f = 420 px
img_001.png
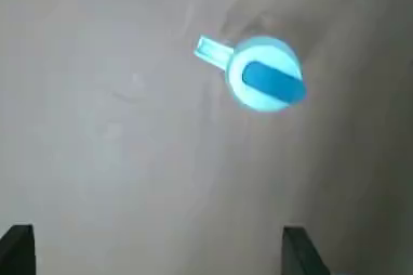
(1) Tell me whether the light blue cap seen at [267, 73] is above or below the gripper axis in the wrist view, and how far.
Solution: up by 46 millimetres
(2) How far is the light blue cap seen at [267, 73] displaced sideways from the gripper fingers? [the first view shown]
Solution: right by 74 millimetres
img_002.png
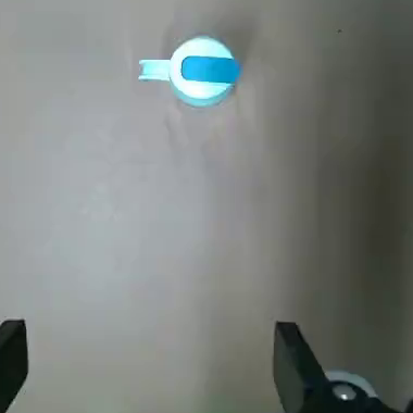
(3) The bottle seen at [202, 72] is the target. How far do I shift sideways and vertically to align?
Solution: right by 29 millimetres / up by 130 millimetres
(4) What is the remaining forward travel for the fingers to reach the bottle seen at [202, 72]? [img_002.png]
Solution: 249 millimetres
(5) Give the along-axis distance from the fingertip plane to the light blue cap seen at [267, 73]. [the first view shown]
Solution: 196 millimetres
